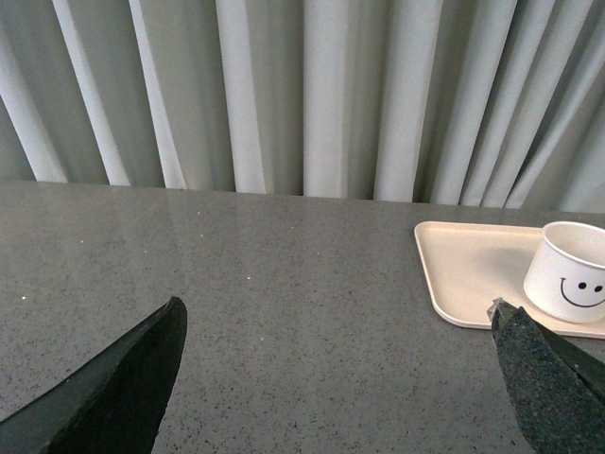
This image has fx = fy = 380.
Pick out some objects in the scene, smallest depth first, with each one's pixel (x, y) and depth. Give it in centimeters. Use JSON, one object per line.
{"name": "white smiley mug", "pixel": [564, 278], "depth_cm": 38.6}
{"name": "beige tray", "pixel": [466, 266], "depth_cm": 51.8}

